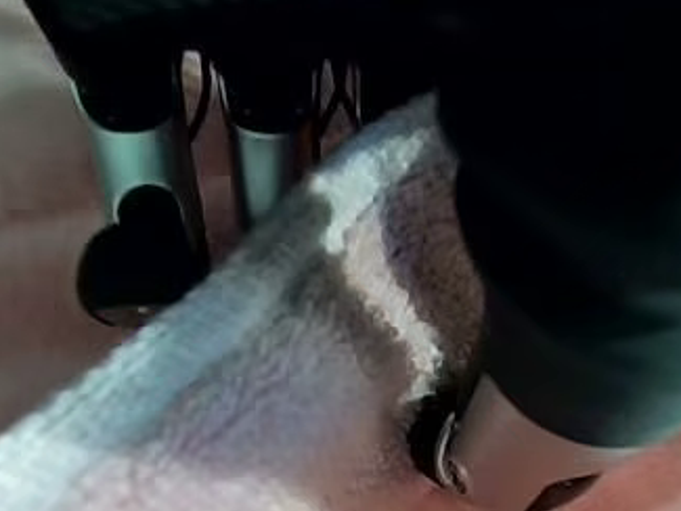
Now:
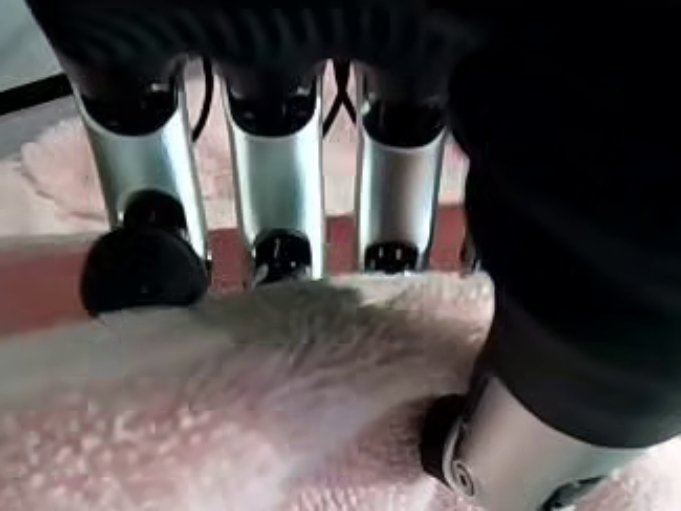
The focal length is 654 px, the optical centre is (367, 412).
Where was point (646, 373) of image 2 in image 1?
on the gripper
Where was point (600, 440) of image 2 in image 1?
on the gripper
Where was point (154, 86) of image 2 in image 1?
on the gripper
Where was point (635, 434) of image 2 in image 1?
on the gripper
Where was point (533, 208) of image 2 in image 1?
on the gripper
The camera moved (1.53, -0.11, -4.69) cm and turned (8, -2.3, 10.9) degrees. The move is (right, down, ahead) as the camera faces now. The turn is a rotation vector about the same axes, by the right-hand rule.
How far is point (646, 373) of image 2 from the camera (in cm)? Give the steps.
Same point in image 1: it moves with the camera, so can't triangulate
Depth by eye ~ 7.0 cm
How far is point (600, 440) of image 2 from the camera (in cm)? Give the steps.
Same point in image 1: it moves with the camera, so can't triangulate
Depth by eye ~ 8.8 cm
